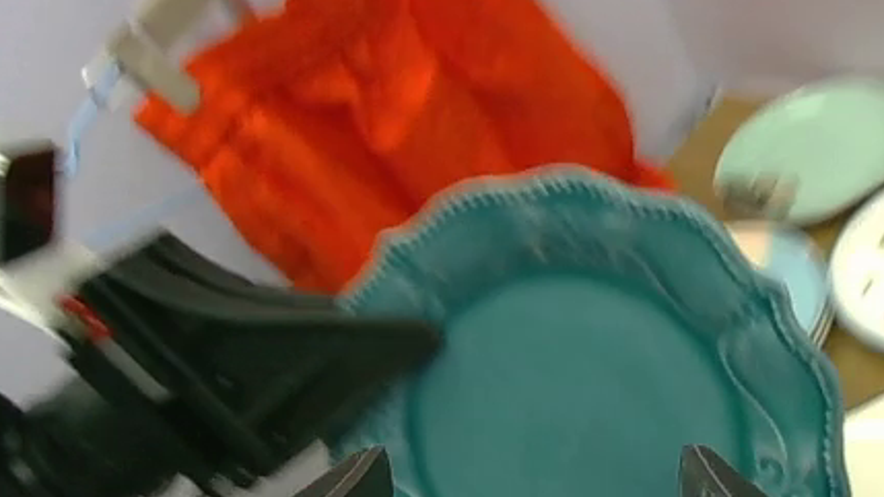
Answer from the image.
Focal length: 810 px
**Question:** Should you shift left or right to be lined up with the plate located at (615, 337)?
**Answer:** I'm going with right.

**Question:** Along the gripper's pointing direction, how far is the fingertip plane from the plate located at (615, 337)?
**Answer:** Approx. 11.7 cm.

